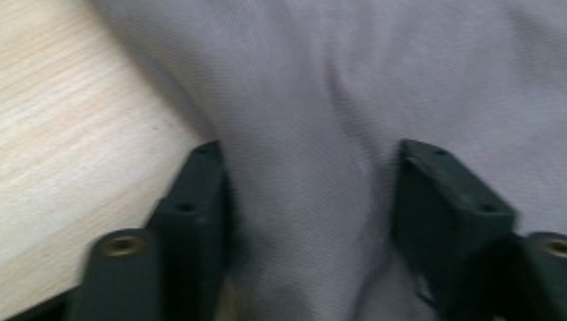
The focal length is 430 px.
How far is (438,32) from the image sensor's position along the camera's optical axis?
0.119m

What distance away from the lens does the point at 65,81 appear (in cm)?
12.0

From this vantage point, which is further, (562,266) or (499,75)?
(499,75)

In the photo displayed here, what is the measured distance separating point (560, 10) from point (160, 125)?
12.5 centimetres

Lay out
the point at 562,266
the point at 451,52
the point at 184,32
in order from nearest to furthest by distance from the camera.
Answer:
1. the point at 562,266
2. the point at 184,32
3. the point at 451,52

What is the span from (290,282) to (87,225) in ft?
0.183

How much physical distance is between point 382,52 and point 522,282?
6.7cm

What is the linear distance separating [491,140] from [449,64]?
2.3 centimetres

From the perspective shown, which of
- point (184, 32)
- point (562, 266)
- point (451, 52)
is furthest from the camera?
point (451, 52)

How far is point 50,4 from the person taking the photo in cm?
12.7

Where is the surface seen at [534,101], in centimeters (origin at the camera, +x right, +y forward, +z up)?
(6.9, 11.7, 1.6)

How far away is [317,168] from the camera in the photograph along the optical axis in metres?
0.091

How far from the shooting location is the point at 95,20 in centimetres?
12.7

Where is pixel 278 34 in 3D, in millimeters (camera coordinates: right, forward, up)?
(-1, 98, 29)

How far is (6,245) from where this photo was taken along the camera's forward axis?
104 mm

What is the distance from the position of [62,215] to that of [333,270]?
0.228 ft

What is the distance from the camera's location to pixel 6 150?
0.366ft

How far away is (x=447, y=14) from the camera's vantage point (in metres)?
0.123

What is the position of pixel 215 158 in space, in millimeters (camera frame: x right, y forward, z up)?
(-14, 91, 0)

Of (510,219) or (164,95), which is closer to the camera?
(510,219)

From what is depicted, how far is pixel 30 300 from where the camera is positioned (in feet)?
0.328

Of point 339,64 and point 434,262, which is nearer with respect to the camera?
point 434,262

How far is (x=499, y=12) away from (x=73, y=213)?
0.435ft
